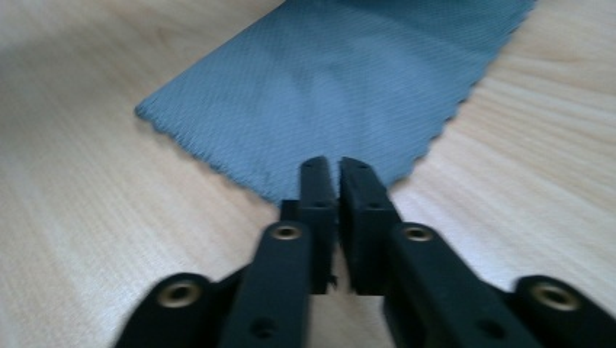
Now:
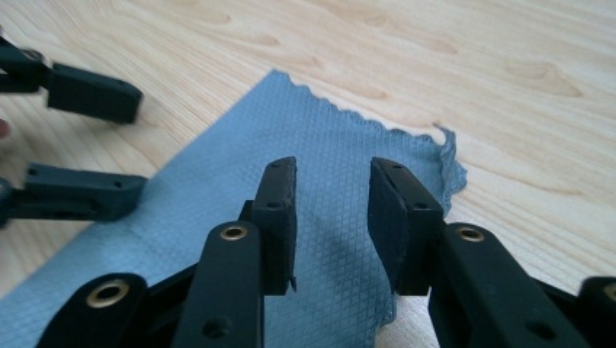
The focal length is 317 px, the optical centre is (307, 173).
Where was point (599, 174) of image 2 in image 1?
out of view
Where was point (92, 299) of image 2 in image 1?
on the gripper
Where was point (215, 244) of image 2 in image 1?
on the gripper
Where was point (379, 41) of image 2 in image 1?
out of view
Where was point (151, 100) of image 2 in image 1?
out of view
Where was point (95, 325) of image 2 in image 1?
on the gripper
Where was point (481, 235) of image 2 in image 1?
on the gripper
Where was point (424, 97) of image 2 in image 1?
out of view
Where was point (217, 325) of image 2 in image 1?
on the gripper
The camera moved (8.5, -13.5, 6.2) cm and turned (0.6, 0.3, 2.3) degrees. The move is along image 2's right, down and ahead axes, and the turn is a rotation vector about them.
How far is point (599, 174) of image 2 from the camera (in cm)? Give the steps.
Match in image 1: out of view, so can't triangulate
Depth by eye ~ 13.8 cm
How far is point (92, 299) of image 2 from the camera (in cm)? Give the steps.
Match in image 1: it moves with the camera, so can't triangulate
Depth by eye ~ 5.6 cm
